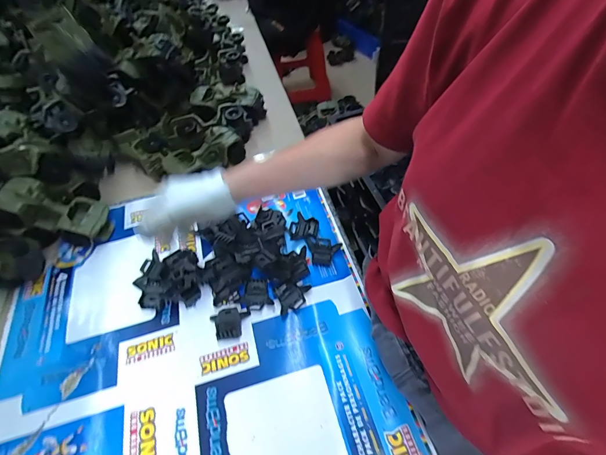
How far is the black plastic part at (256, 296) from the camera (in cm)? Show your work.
Endpoints: (242, 301), (273, 301)
Physical span: about 5.6 cm
Span in pixels = 273 - 242 = 31 px
Focal length: about 320 px
Distance from the camera = focal length * physical span / span in pixels = 320 * 5.6 / 31 = 57.8 cm
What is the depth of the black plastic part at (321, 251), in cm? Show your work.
Endpoints: (307, 245), (342, 245)
Physical span: about 6.6 cm
Span in pixels = 342 - 307 = 35 px
Distance from the camera = focal length * physical span / span in pixels = 320 * 6.6 / 35 = 60.3 cm
